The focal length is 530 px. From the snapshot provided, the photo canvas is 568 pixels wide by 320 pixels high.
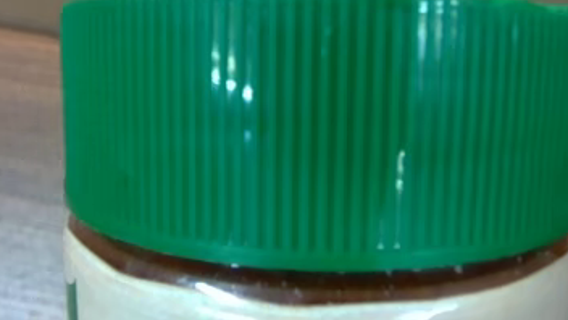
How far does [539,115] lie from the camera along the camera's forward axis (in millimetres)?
58

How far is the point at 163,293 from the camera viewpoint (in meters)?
0.06

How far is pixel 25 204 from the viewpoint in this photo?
0.27 metres

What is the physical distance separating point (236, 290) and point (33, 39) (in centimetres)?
31.1

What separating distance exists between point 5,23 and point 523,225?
1.116 feet

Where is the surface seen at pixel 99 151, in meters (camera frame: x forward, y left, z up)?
(0.064, 0.022, 0.001)

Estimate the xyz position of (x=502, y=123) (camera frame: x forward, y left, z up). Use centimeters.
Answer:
(5.6, -2.4, 0.4)

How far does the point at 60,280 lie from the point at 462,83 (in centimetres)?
24.2

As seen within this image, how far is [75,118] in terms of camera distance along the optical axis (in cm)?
6.8

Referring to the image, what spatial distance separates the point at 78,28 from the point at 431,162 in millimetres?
45

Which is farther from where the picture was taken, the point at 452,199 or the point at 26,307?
the point at 26,307

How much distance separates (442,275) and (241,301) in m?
0.02

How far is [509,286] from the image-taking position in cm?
5.9

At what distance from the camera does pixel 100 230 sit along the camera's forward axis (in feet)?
0.21

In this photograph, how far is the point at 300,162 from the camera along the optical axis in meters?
0.05

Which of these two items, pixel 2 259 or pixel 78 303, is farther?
pixel 2 259

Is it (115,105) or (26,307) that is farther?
(26,307)

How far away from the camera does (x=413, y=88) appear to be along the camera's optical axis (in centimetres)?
5.2

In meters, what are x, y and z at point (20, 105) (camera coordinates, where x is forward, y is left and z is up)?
(0.297, 0.145, 0.030)

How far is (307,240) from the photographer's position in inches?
2.15

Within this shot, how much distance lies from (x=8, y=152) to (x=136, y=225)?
0.843ft
